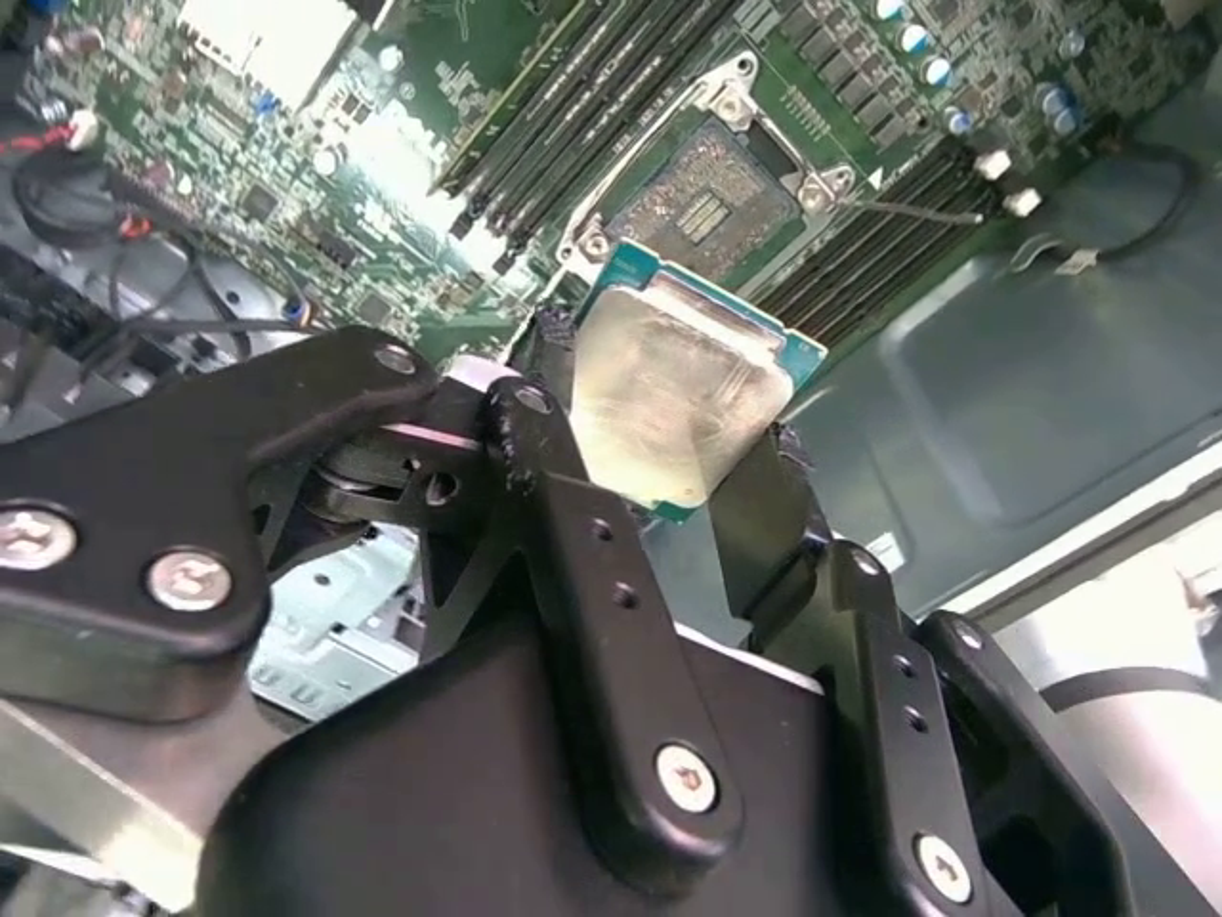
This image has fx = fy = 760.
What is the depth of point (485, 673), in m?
0.07
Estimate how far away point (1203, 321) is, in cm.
21.1
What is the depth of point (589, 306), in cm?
13.6
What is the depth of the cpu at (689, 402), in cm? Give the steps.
True size ≈ 4.1 cm
Endpoints: (574, 336), (754, 440)
Size in pixels = sqrt((754 - 574)^2 + (440 - 336)^2) = 208 px
Depth = focal length * true size / size in pixels = 760 * 4.1 / 208 = 15.0 cm
